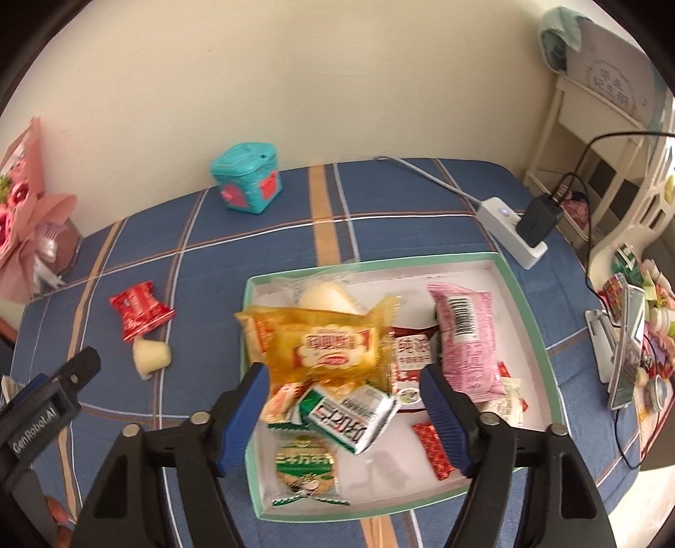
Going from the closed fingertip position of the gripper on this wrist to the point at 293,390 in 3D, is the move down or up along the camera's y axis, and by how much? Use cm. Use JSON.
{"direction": "down", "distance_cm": 3.5}

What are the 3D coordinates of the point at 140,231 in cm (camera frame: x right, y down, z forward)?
(-36.1, -11.8, 35.1)

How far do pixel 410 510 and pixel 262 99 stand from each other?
53.5 centimetres

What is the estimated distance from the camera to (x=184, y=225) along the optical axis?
34.5 cm

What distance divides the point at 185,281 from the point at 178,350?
0.305 feet

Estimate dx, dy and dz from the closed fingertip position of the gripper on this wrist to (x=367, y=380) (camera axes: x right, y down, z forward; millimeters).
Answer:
(18, 27, 61)

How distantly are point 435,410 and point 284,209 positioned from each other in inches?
13.00

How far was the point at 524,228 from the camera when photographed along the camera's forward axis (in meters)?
0.271

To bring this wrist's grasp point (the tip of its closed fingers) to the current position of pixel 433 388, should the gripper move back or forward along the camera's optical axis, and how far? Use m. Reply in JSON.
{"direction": "back", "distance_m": 0.038}

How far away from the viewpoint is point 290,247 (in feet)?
1.006

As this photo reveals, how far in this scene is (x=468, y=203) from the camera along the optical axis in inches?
14.08

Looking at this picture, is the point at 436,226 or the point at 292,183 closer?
the point at 436,226

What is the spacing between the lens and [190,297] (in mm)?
276

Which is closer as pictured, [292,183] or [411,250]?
[411,250]

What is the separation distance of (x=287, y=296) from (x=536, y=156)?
0.598 metres

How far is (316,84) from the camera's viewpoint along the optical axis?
29.1 centimetres

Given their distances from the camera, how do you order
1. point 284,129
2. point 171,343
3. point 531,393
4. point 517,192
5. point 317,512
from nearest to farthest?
point 317,512 → point 531,393 → point 171,343 → point 284,129 → point 517,192

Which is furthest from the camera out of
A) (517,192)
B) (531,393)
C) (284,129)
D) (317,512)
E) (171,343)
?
(517,192)

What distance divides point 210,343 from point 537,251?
421 millimetres

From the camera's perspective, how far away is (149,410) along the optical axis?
206mm

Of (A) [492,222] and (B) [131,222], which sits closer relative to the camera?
(A) [492,222]

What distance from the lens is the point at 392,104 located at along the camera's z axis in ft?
1.093

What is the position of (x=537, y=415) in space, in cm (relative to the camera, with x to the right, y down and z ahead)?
(20.6, 12.4, 19.3)

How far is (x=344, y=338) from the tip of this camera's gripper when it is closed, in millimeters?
36

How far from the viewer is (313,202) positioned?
35.1 centimetres

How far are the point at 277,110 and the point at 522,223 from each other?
1.279 ft

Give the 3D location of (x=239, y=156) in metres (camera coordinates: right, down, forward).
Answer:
(-0.137, -0.189, 0.293)
